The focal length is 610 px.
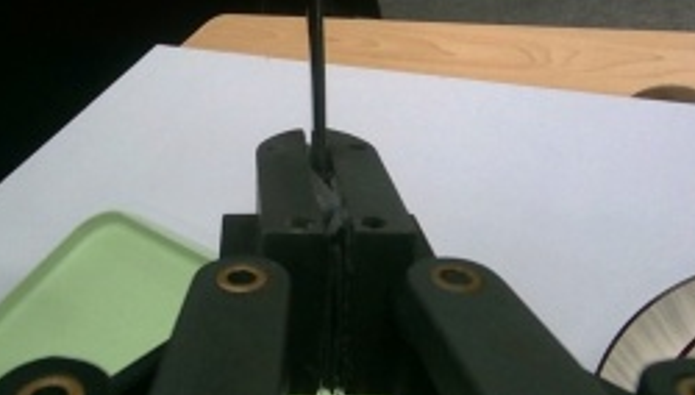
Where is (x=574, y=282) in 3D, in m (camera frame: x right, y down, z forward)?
(0.114, 0.042, 0.333)

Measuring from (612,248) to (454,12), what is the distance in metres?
1.502

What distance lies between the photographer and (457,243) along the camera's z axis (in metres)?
0.373

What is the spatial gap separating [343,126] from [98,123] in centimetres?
29.8

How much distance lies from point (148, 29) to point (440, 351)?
140.9 centimetres

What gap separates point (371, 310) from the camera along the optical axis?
0.083m

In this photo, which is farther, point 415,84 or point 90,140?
point 90,140

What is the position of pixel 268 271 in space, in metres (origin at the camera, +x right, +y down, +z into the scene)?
(-0.010, 0.009, 0.073)

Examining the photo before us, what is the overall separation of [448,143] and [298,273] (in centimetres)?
36.2

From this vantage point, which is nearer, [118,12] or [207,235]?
[207,235]

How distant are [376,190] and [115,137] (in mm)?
556

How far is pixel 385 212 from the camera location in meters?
0.087

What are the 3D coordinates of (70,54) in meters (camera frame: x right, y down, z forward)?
(-0.581, -0.300, 1.186)

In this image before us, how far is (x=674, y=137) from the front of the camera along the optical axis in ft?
1.235

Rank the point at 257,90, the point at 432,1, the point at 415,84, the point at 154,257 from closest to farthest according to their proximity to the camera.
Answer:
the point at 154,257 < the point at 415,84 < the point at 257,90 < the point at 432,1

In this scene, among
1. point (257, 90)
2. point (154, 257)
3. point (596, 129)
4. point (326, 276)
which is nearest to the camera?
point (326, 276)

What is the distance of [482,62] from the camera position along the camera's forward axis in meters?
0.516

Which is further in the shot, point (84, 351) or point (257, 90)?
point (257, 90)

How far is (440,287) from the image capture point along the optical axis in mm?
73

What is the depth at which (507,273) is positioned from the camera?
348 millimetres

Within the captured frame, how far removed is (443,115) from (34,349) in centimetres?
34.1

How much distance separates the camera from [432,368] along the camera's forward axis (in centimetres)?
6.8

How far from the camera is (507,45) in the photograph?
0.521 m
